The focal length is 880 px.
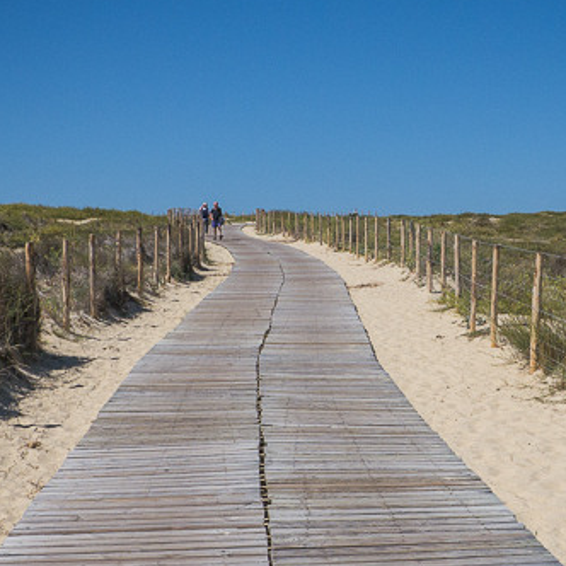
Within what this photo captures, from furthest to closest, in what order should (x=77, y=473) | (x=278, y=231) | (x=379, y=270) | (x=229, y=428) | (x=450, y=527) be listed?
(x=278, y=231) → (x=379, y=270) → (x=229, y=428) → (x=77, y=473) → (x=450, y=527)

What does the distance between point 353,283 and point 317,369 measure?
12.4 m

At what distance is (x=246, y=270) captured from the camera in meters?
25.6

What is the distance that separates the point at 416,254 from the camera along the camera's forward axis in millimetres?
22072

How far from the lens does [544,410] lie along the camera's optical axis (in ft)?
28.7

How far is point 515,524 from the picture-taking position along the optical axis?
16.7ft

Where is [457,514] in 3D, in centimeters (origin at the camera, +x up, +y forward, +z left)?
(-142, 527, -108)

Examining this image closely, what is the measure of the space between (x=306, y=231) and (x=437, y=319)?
2956 cm

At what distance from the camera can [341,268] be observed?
1095 inches

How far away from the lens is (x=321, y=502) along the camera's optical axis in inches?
217

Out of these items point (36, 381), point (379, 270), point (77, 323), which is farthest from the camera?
point (379, 270)

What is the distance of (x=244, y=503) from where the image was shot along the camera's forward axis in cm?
549

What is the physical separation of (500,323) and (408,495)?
25.7 feet

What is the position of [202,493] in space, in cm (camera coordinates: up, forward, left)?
(-138, 571, 53)

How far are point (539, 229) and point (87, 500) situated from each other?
131 ft

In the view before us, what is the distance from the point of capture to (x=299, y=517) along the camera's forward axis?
522 cm

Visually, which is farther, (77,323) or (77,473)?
(77,323)

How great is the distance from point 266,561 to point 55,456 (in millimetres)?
3389

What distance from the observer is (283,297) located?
59.8 feet

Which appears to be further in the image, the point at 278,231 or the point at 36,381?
the point at 278,231

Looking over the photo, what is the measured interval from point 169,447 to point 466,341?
7266 millimetres

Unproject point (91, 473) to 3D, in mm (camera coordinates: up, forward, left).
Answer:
(-1356, 6242, 1365)

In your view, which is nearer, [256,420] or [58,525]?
[58,525]
